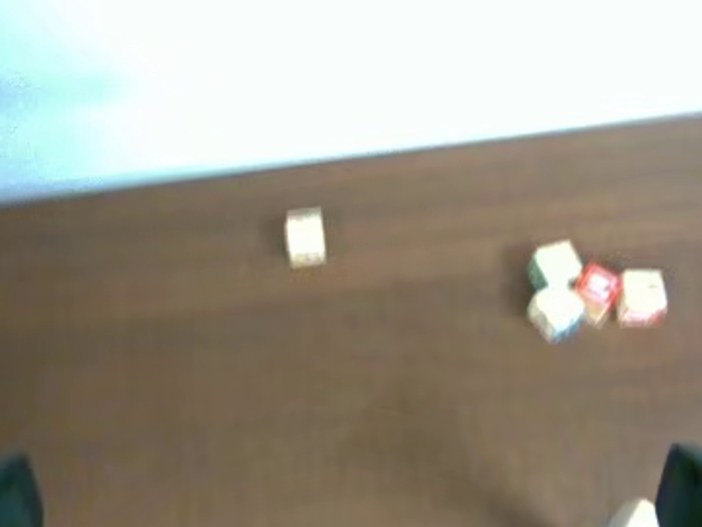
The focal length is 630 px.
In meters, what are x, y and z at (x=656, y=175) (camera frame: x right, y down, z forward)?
(0.292, -0.084, 0.599)

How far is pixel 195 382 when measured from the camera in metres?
0.518

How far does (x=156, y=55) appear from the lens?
50.7cm

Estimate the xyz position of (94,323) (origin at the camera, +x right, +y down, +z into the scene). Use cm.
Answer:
(-22.4, 5.3, 55.1)

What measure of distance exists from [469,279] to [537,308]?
0.068m

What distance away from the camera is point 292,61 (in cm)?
52.8

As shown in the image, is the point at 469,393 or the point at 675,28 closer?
the point at 469,393

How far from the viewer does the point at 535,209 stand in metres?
0.587

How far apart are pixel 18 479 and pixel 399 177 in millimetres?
546

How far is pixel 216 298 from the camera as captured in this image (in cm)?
55.8

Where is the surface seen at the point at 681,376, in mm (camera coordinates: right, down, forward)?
(262, 89, 497)

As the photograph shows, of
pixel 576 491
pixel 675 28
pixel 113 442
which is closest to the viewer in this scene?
pixel 576 491

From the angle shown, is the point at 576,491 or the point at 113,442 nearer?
the point at 576,491

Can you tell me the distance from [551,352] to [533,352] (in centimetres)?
1.4

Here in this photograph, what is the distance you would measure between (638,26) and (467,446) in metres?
0.385

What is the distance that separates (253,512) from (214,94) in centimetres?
34.4

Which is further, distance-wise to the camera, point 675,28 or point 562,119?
point 562,119

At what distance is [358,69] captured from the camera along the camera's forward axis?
0.545 meters

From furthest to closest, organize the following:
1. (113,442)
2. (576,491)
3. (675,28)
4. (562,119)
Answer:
(562,119), (675,28), (113,442), (576,491)

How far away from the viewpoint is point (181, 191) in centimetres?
62.2

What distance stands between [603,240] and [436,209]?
15.2 centimetres

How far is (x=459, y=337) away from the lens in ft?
1.721

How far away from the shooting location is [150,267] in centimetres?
57.8
